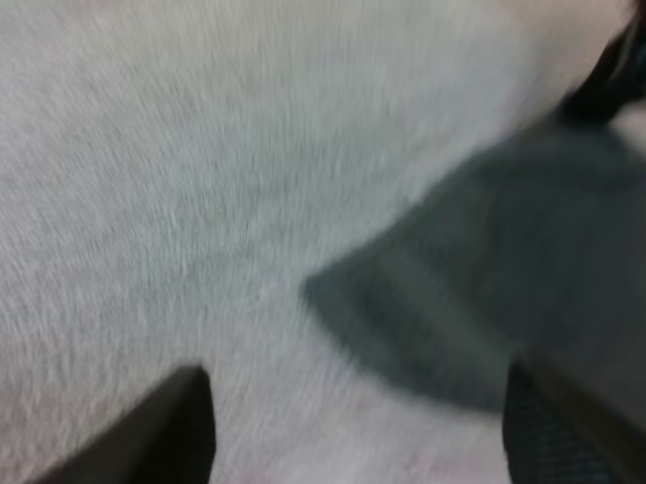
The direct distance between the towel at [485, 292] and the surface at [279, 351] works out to 9 centimetres.
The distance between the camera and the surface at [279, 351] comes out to 22 centimetres.
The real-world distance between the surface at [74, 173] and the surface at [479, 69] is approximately 18 centimetres.
